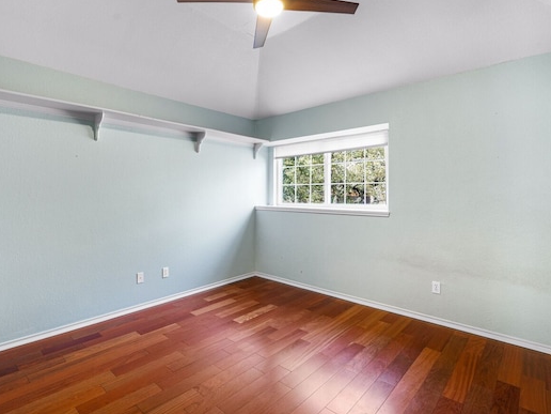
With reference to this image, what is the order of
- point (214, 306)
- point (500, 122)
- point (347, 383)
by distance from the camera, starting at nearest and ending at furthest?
point (347, 383) < point (500, 122) < point (214, 306)

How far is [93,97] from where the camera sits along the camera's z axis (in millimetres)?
2588

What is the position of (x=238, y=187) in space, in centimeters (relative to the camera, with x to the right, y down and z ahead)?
(-53, -28, 405)

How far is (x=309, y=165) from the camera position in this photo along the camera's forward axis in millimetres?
4193

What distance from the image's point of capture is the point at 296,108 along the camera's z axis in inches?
152

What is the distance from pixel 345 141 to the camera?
3.75 m

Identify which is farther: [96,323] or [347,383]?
[96,323]

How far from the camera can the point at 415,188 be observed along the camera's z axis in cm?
305

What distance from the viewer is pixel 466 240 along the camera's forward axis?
111 inches

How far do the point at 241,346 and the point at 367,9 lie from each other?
9.52 feet

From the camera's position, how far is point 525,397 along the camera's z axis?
1.97 m

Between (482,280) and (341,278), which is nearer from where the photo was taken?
(482,280)

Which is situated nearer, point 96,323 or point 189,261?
point 96,323

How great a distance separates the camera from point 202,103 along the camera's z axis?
348cm

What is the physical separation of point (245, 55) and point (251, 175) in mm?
1677

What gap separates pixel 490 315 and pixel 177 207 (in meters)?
3.19

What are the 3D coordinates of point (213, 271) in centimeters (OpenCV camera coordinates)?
(-83, 83, 377)

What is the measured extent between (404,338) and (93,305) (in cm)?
284

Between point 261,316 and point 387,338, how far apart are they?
1159 mm

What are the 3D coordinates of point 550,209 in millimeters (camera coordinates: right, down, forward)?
(2128, 7, 2478)

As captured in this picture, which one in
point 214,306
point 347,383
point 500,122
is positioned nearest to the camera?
point 347,383

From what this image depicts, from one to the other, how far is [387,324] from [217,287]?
2.01 metres

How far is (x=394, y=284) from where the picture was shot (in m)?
3.20
